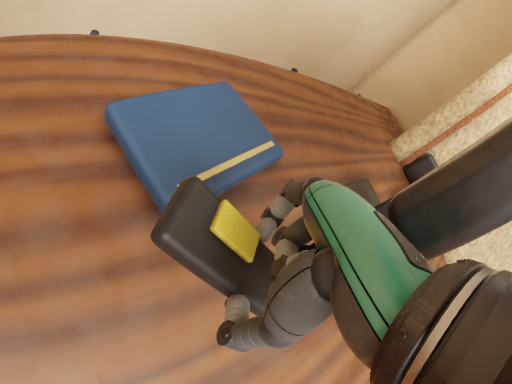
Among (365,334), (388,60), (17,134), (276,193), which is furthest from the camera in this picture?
(388,60)

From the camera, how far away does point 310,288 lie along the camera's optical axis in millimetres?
92

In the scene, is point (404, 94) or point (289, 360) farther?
point (404, 94)

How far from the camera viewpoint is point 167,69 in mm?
374

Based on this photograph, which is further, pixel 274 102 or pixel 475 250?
pixel 475 250

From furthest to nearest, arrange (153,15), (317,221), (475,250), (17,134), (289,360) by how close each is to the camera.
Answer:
(475,250) → (153,15) → (289,360) → (17,134) → (317,221)

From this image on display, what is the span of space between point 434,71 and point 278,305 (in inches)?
60.07

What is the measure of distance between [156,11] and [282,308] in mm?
753

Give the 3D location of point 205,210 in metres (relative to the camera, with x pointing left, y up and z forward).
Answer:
(0.030, -0.011, 0.152)

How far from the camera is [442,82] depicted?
104.6cm

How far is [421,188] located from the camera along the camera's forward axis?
131 millimetres

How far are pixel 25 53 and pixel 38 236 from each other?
273 mm

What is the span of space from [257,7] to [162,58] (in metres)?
0.49

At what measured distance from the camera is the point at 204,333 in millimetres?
226

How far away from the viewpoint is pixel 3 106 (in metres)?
0.19

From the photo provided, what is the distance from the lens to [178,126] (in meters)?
0.29

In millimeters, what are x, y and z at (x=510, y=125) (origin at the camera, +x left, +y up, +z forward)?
(-136, 35, 87)

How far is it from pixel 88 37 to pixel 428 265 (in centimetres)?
48.9

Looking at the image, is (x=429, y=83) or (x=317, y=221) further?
(x=429, y=83)

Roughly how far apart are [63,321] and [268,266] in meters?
0.18

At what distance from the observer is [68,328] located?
0.511 feet

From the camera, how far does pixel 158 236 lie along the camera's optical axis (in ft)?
0.42

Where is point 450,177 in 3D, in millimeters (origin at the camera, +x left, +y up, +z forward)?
(-107, 8, 115)
